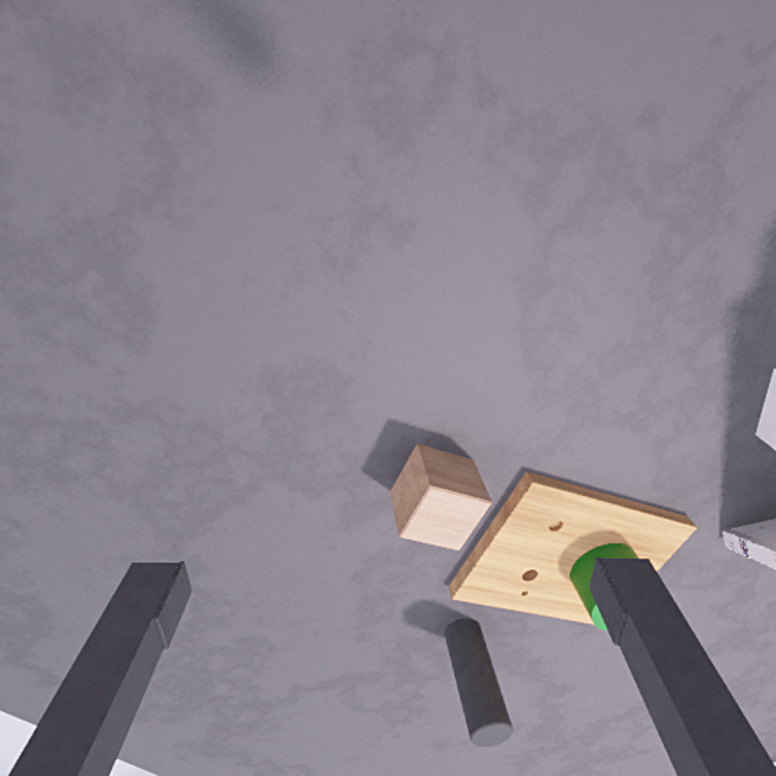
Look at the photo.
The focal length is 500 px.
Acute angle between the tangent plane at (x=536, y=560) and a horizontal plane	0 deg
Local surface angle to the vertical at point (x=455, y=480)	0 deg
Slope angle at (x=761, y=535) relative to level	59 deg
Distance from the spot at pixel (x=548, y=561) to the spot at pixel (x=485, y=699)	10.1cm
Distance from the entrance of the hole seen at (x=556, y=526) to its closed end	0.4cm
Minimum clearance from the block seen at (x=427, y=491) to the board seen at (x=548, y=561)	3.9cm
